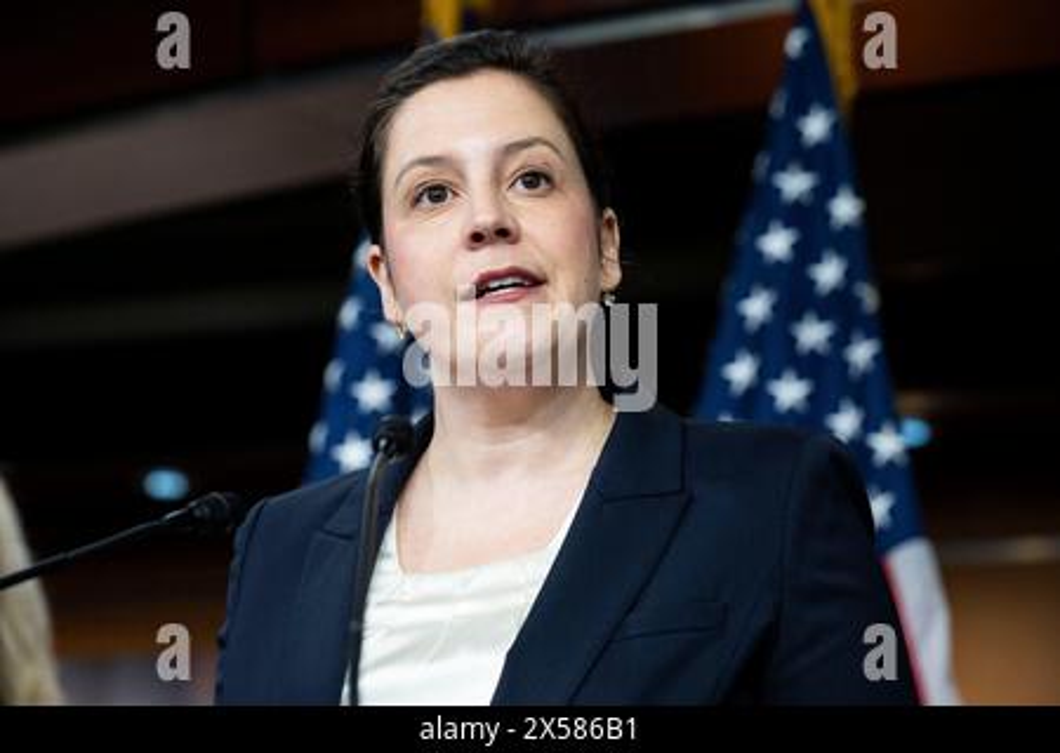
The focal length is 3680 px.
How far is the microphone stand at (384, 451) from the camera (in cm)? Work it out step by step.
Edge pixels: (406, 419), (346, 700)
True span: about 16.9 cm
Span in pixels = sqrt((406 - 346)^2 + (700 - 419)^2) = 287 px
Depth = focal length * true span / span in pixels = 3680 * 16.9 / 287 = 216.7 cm
